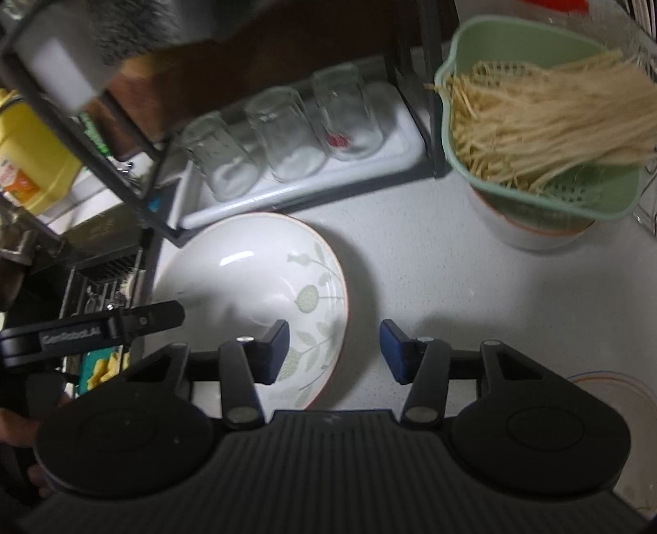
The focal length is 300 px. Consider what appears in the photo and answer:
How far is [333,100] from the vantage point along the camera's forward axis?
267 millimetres

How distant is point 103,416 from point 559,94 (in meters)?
0.232

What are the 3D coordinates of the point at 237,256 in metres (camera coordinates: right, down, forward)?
(-0.088, 0.003, 0.273)

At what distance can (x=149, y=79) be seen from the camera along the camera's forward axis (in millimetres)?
243

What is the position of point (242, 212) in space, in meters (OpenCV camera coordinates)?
(-0.091, -0.041, 0.298)

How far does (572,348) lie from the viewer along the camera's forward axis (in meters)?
0.166

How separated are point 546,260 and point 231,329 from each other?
0.896ft

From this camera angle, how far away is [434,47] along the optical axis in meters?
0.163

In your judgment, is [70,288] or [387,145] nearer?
[387,145]

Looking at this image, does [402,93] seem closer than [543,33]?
No

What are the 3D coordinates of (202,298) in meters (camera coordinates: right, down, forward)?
(-0.124, 0.043, 0.270)

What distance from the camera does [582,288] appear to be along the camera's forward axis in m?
0.183

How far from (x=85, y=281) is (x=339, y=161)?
0.509 meters

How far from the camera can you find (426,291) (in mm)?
223

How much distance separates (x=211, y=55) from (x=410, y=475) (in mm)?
328

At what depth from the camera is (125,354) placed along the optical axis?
298mm

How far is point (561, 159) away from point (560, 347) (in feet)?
0.439

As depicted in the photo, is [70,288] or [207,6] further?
[70,288]

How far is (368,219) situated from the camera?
270 mm

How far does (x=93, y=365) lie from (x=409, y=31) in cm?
60.0

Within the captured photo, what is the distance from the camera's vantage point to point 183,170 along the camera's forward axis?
40.1 centimetres

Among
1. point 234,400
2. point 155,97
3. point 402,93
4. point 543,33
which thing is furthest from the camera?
point 402,93

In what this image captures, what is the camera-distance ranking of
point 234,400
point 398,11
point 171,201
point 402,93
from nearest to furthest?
point 234,400 → point 398,11 → point 402,93 → point 171,201
